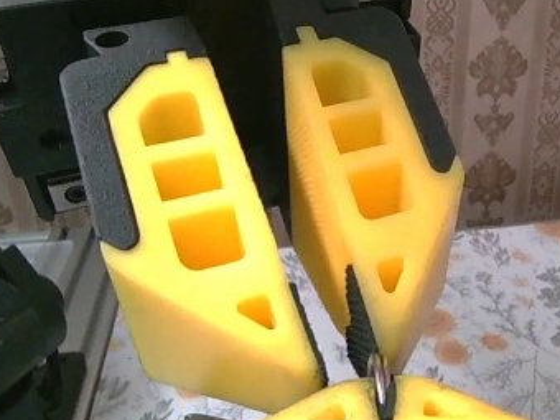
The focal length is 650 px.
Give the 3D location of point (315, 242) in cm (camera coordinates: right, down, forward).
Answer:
(0.7, 0.6, 12.6)

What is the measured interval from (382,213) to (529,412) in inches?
15.76

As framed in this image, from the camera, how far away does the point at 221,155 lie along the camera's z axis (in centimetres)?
11.3

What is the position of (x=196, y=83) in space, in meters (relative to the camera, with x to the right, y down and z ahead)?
(-0.015, -0.023, 0.120)

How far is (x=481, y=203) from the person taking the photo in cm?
76.1

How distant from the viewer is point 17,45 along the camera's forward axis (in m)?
0.133

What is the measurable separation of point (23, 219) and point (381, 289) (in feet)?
2.259

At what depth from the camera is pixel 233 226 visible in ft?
0.361

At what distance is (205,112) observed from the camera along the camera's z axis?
0.117 meters

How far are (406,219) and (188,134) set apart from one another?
0.143 feet

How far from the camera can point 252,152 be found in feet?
0.537

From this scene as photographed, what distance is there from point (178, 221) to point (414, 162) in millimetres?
42

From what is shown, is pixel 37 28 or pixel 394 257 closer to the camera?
pixel 394 257

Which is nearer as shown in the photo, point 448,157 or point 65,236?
point 448,157

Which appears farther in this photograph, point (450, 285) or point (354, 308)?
point (450, 285)

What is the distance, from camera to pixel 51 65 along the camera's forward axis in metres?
0.137

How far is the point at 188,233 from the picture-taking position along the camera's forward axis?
0.357ft

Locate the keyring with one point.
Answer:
[379,392]
